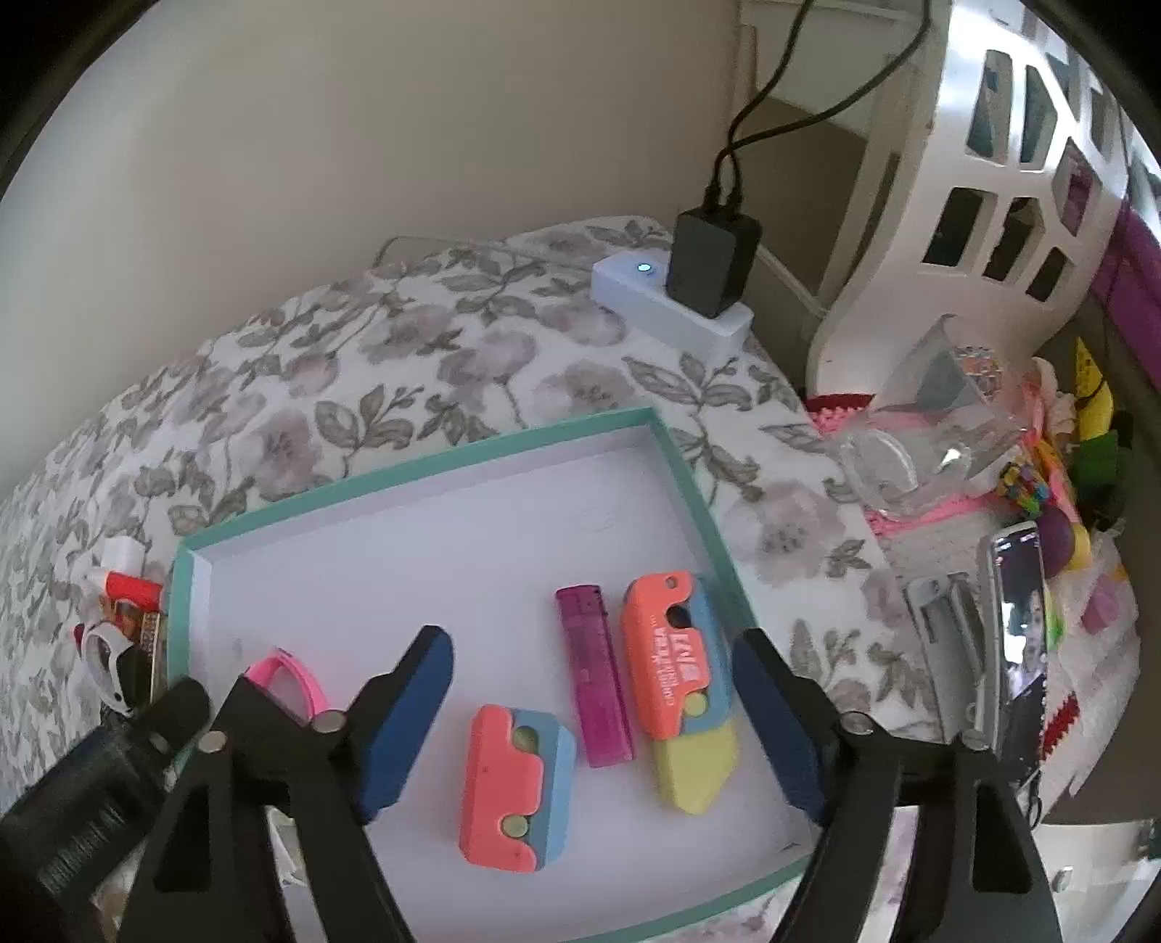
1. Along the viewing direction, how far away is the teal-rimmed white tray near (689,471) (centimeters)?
20.5
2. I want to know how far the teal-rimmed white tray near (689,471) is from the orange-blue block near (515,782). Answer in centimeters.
15.5
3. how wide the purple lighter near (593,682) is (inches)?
0.8
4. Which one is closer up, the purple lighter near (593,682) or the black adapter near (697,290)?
purple lighter
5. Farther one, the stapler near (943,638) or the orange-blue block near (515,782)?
stapler
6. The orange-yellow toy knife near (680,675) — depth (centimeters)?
16.8
